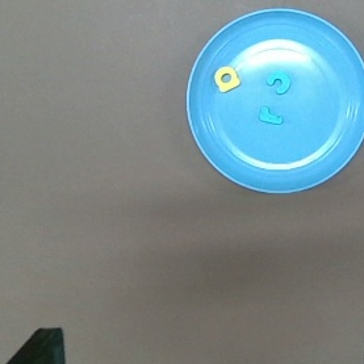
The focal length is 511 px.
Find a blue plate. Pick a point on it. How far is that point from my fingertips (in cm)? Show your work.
Where the fingertips would meet: pixel (216, 338), depth ≈ 16.4 cm
Blue plate: pixel (317, 134), depth ≈ 56.5 cm
Ahead = object depth - fingertip depth = 56.5 - 16.4 = 40.1 cm
Right of the fingertips ≈ 8.6 cm
Down from the fingertips ≈ -7.5 cm
Distance = √(ahead² + right² + down²) = √(40.1² + 8.6² + (-7.5)²) = 41.7 cm
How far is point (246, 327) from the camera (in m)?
0.602
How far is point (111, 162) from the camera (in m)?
0.580
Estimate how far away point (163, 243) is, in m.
0.591
